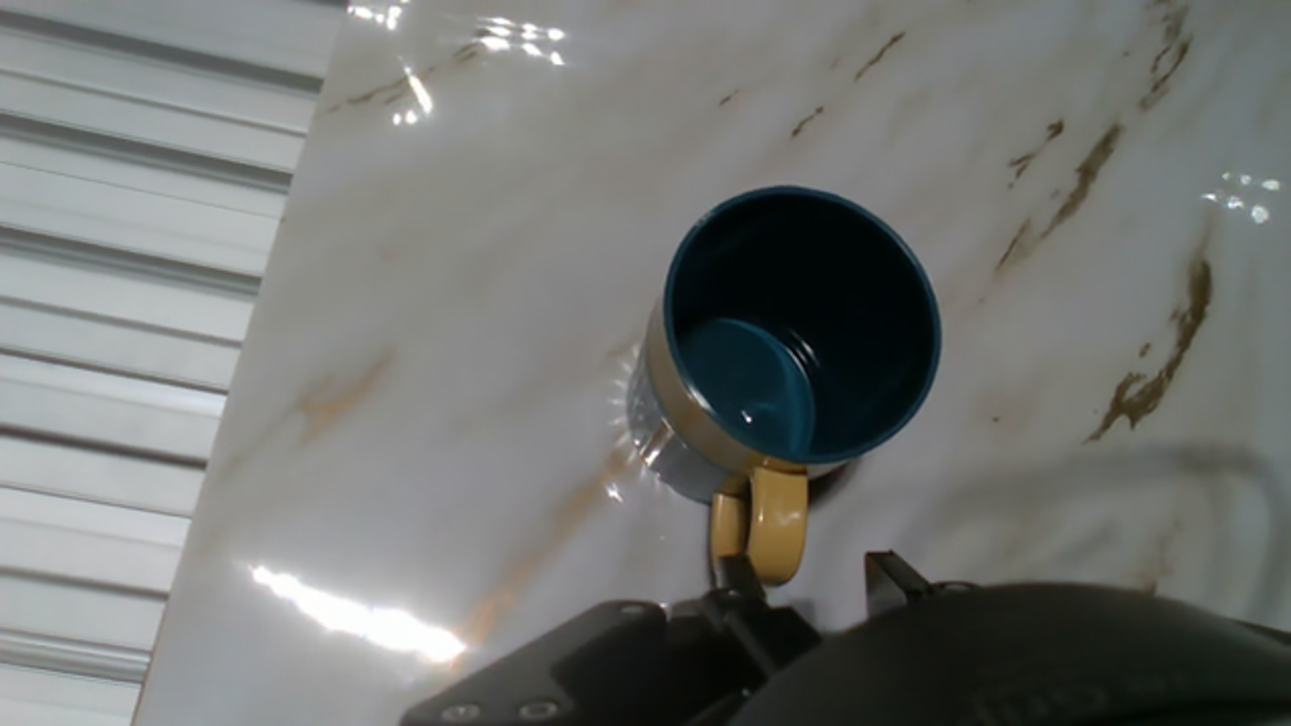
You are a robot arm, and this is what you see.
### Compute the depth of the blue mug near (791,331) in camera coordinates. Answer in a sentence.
The estimated depth of the blue mug near (791,331) from the camera is 36.4 centimeters.

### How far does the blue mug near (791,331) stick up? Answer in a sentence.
As it sits, the blue mug near (791,331) is 10.4 centimeters tall.

